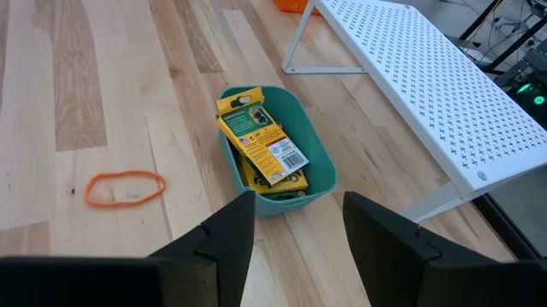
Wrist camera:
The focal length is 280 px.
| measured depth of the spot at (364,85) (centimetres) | 54.7 |
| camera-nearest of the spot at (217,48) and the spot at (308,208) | spot at (308,208) |
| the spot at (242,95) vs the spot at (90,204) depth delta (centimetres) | 6.6 |
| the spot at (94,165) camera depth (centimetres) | 28.6 |
